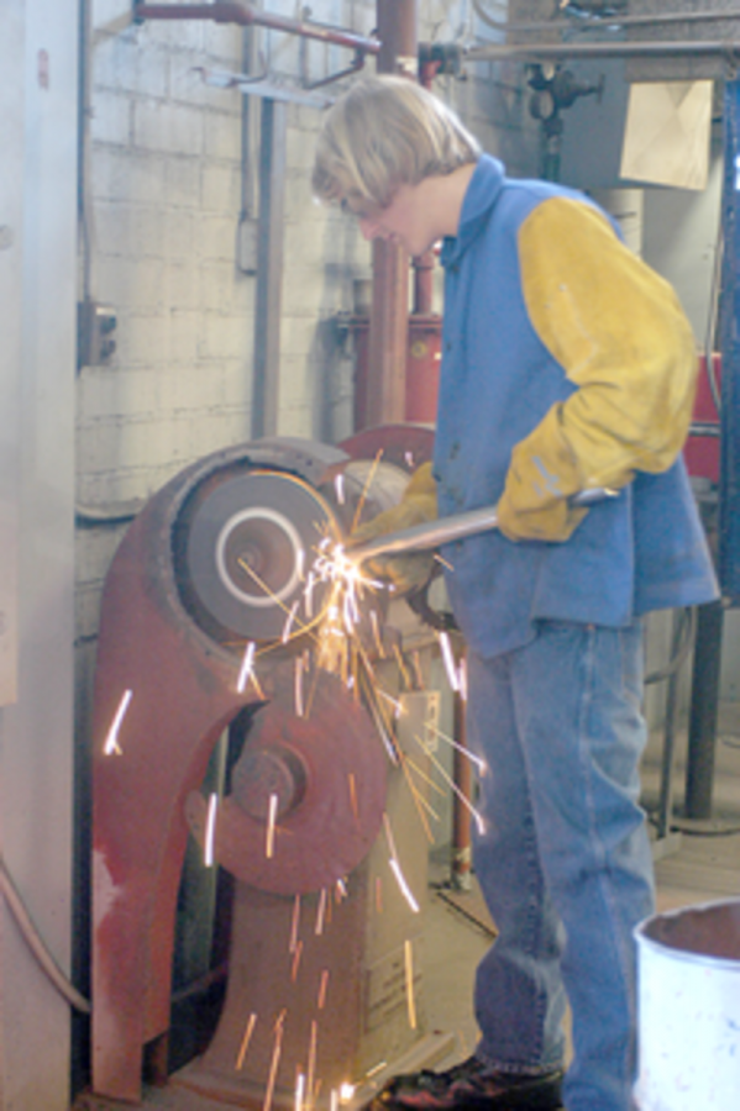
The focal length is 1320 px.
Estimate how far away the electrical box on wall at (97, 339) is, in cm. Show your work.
Edge pixels: (93, 301), (93, 366)
Real size ≈ 12.1 cm
Size in pixels = 366 − 301 = 65 px
Depth = focal length × real size ÷ size in pixels = 1320 × 12.1 ÷ 65 = 245.7 cm
